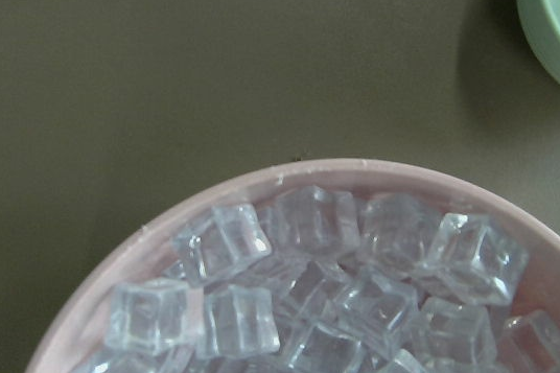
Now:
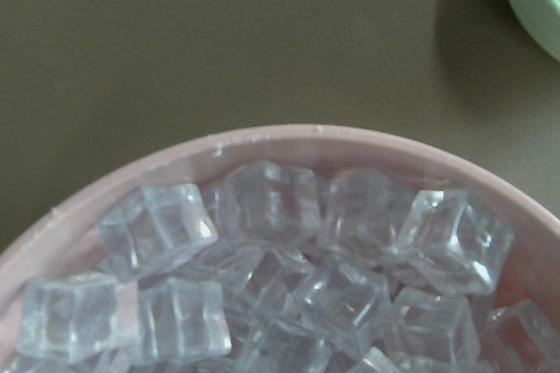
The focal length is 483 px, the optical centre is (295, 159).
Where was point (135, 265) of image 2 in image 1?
[203, 275]
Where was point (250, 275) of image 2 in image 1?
[293, 283]
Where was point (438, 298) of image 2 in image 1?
[460, 307]
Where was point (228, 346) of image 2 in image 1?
[276, 344]
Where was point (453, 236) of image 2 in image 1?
[476, 255]
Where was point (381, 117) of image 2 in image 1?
[407, 140]
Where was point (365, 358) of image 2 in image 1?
[395, 358]
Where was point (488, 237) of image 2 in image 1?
[506, 256]
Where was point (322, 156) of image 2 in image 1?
[363, 183]
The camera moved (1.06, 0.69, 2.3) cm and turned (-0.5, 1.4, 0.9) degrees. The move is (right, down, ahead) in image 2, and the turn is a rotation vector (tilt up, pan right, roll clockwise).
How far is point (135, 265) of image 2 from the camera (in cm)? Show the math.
In image 1: (203, 275)
Lens distortion: small
Corrected for the turn = (203, 275) rotated by (0.5, -1.4, -0.9) degrees = (193, 273)
Shift in x = 193 - 135 = 58 px
Pixels from centre = 193 - 295 = -102 px
Depth = (focal length × move right - pixels from centre × move ahead) / shift = (483 × 1.06 - (-102) × 2.3) / 58 = (511.98 - (-234.6)) / 58 = 746.58 / 58 = 12.9 cm
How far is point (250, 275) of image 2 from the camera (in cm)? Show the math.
In image 1: (293, 283)
Lens distortion: small
Corrected for the turn = (293, 283) rotated by (0.5, -1.4, -0.9) degrees = (283, 279)
Shift in x = 283 - 250 = 33 px
Pixels from centre = 283 - 295 = -12 px
Depth = (focal length × move right - pixels from centre × move ahead) / shift = (483 × 1.06 - (-12) × 2.3) / 33 = (511.98 - (-27.6)) / 33 = 539.58 / 33 = 16.4 cm
